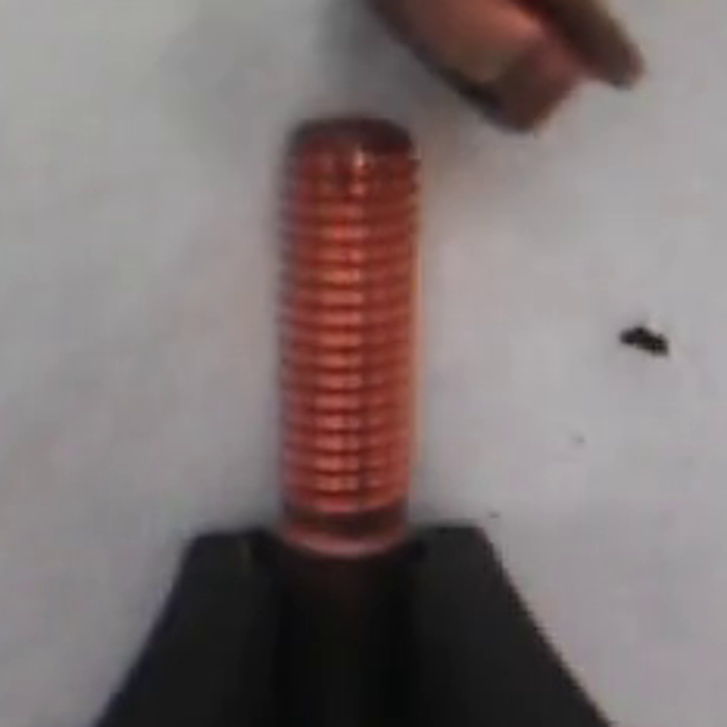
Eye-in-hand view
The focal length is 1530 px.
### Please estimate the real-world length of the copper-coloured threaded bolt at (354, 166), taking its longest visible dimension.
about 30 millimetres

